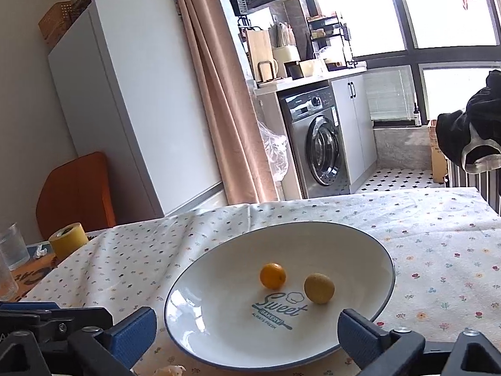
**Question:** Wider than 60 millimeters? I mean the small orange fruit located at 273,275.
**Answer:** No.

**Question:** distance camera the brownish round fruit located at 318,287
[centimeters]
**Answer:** Approximately 27.7 centimeters.

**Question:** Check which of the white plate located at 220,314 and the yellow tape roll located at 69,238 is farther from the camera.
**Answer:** The yellow tape roll.

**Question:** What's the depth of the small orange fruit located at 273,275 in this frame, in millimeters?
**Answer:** Approximately 314 millimeters.

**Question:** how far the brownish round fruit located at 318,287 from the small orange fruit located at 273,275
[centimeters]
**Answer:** Approximately 5.3 centimeters.

